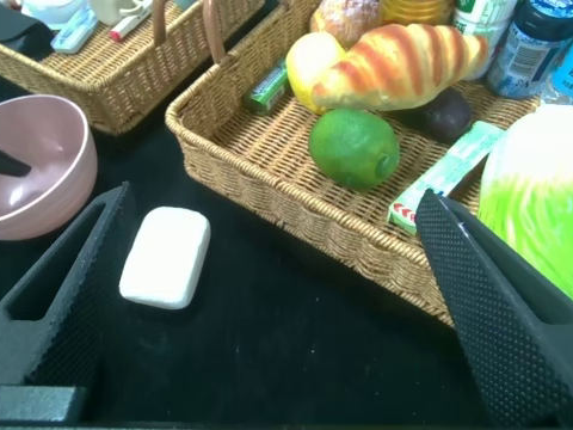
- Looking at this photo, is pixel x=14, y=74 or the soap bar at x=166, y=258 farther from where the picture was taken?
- Pixel x=14, y=74
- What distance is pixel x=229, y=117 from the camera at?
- Approx. 0.410 m
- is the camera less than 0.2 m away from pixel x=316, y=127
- No
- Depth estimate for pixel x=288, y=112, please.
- Approx. 0.418 m
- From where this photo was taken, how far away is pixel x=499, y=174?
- Approx. 0.294 m
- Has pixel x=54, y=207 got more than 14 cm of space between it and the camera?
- Yes
